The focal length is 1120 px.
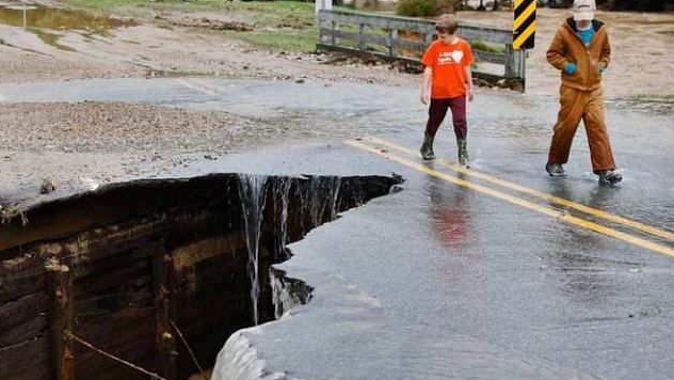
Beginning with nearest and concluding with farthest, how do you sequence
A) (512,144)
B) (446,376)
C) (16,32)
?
(446,376) < (512,144) < (16,32)

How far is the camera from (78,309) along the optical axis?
10022 millimetres

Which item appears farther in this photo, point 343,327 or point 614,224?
point 614,224

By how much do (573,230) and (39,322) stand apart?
14.8 feet

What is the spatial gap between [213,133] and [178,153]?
154cm

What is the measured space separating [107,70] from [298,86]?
15.5ft

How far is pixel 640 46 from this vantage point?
32.9 meters

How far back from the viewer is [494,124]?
1502cm

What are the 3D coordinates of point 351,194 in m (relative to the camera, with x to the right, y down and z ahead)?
(0.14, 0.05, 10.81)

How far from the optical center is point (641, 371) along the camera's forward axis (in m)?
5.75

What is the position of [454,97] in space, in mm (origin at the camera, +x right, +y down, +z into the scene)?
(1224, -958, 11652)

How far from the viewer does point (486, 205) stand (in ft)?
32.1

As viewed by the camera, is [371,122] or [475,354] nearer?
[475,354]

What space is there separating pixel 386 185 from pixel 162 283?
2414 millimetres

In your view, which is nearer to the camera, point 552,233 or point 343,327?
point 343,327

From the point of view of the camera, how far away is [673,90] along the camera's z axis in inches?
895

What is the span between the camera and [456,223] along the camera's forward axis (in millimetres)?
9088

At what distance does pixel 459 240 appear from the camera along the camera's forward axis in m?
8.53

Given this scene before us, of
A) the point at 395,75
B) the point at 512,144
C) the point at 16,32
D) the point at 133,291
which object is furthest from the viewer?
the point at 16,32

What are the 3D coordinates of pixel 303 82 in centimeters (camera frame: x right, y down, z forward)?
(-61, -196, 2041)

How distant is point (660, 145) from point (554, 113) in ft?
10.9

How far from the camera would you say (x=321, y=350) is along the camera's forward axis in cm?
592

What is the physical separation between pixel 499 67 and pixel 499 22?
1295 centimetres
